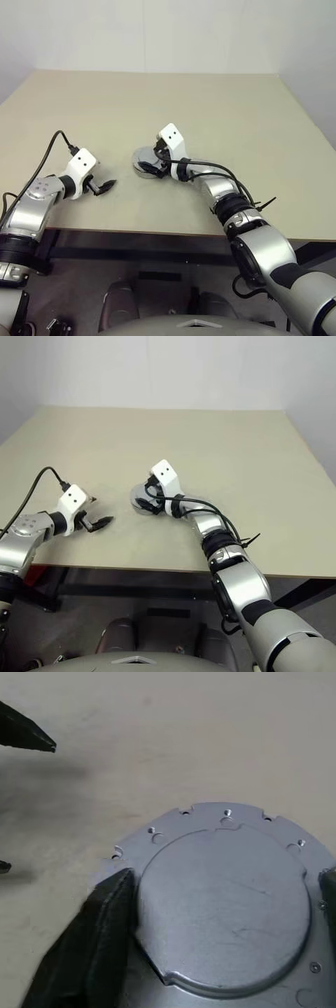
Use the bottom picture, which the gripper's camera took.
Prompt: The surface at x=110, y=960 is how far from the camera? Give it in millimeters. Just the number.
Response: 78

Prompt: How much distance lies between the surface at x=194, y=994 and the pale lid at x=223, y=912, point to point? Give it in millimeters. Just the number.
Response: 24

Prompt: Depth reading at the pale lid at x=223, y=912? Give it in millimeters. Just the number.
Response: 97

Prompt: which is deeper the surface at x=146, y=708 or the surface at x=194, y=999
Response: surface at x=146, y=708

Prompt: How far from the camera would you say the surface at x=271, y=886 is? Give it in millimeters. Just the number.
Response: 100

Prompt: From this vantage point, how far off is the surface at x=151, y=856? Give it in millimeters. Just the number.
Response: 112

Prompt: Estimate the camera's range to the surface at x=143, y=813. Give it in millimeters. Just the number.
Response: 174

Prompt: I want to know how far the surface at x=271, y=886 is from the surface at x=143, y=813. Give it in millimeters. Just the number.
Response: 91

